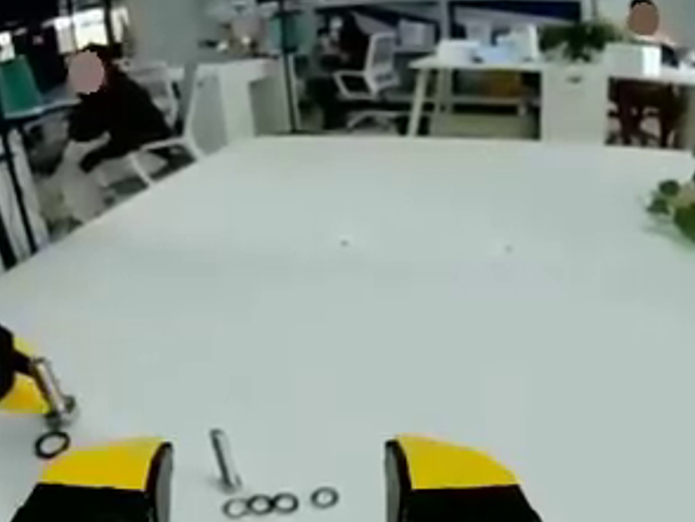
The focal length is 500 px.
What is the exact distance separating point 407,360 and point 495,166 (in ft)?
2.00

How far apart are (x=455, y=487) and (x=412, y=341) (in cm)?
39.4

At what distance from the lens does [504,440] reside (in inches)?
14.08

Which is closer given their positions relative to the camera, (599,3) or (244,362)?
(244,362)

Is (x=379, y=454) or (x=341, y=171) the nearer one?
(x=379, y=454)

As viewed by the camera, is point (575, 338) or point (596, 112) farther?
point (596, 112)

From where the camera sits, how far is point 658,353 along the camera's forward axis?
41.9 centimetres

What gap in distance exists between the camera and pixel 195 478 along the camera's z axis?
0.34 meters

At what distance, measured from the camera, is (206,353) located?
0.48 meters

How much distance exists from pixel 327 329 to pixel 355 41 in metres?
5.02

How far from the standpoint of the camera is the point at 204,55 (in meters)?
5.41

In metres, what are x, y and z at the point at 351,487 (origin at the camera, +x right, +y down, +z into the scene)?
(0.007, 0.161, 0.330)

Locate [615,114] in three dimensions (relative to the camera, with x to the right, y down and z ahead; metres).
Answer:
(1.944, -0.973, 3.082)

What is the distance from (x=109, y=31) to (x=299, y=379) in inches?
250.29

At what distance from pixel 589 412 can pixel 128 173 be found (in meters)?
2.37

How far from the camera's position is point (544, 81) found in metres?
2.64

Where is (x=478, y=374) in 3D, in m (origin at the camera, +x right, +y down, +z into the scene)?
(0.119, 0.101, 0.431)

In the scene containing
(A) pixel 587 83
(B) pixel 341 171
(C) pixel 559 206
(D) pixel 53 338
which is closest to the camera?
(D) pixel 53 338

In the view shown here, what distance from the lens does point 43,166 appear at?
102.88 inches

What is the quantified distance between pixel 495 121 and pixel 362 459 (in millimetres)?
4331

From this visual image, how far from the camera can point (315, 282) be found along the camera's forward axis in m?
0.59

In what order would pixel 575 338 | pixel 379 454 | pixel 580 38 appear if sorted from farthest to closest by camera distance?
pixel 580 38 → pixel 575 338 → pixel 379 454

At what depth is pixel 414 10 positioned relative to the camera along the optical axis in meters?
4.87
